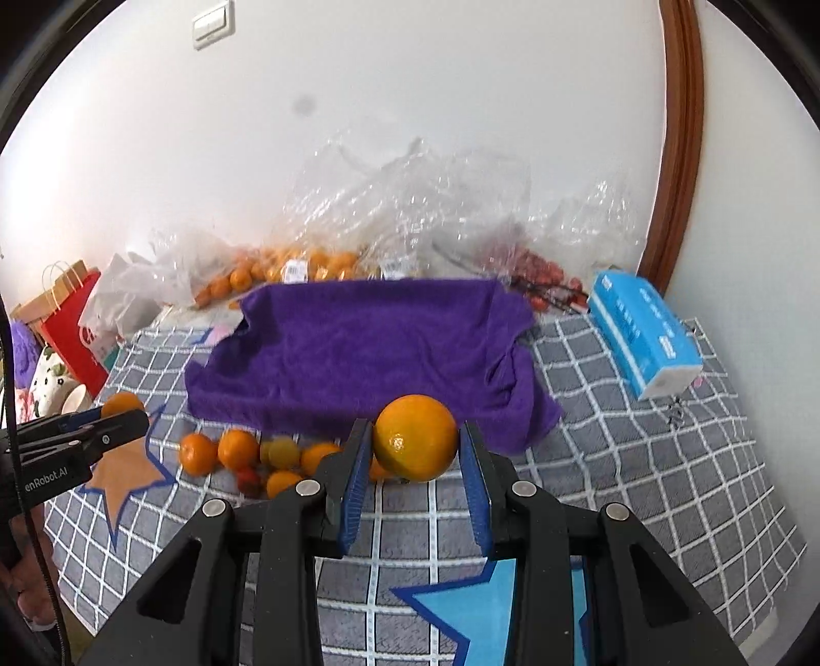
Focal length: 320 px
Q1. Measure the width of the round orange fruit at column 414, row 431 from the image. Report lengths in cm. Roughly is fine.
A1. 3 centimeters

Q2. Work out how far the round orange fruit at column 414, row 431 is from the camera's viewpoint. Report lengths in cm. Roughly is fine.
A2. 11 centimeters

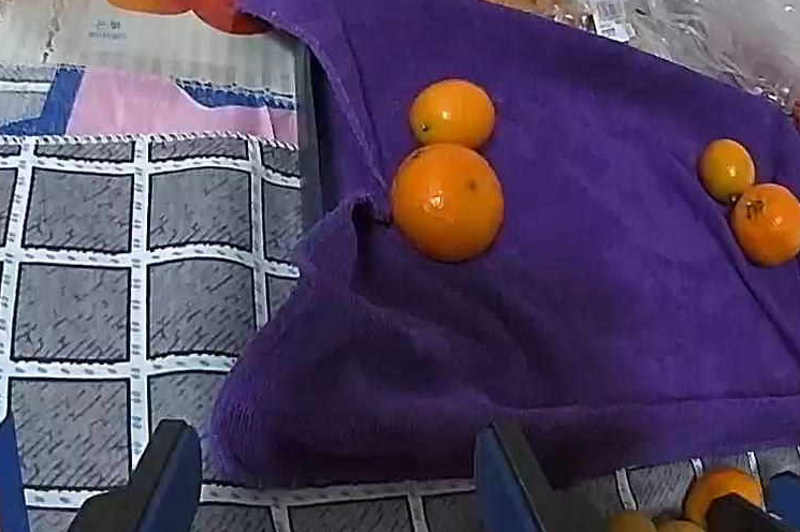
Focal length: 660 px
Q3. Measure the width of the round orange at column 447, row 198 from the image. Report lengths in cm. Roughly is fine.
A3. 4 centimeters

Q4. Work out how far the purple towel at column 614, row 320 is from the camera's viewpoint. Report lengths in cm. Roughly is fine.
A4. 25 centimeters

